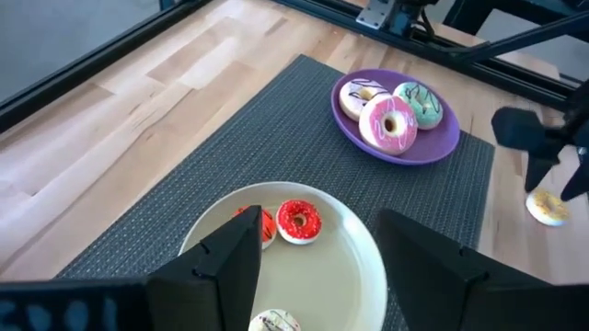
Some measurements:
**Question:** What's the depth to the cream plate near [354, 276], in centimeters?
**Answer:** 31.9 centimeters.

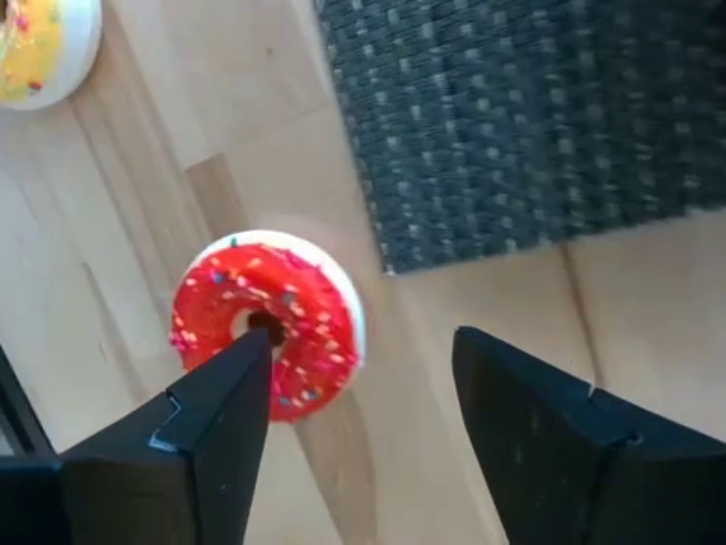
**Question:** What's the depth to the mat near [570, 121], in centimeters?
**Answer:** 11.4 centimeters.

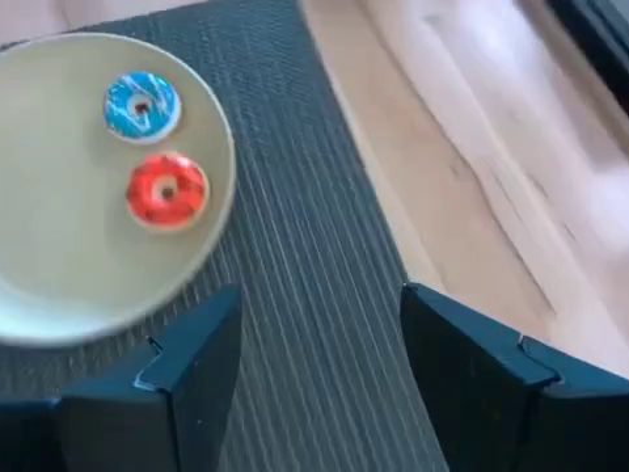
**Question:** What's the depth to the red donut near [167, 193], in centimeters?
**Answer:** 24.5 centimeters.

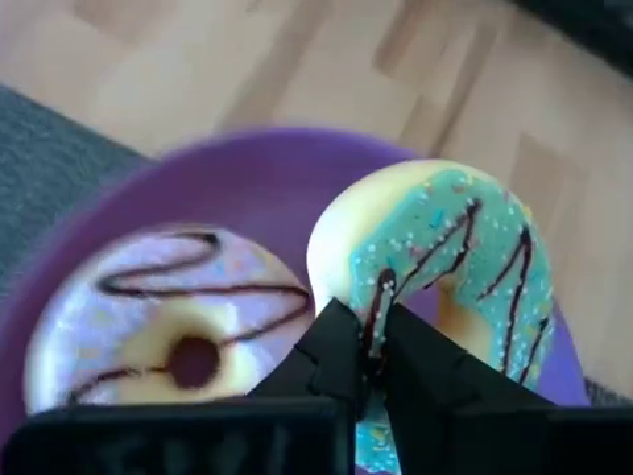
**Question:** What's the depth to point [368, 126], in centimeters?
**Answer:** 23.4 centimeters.

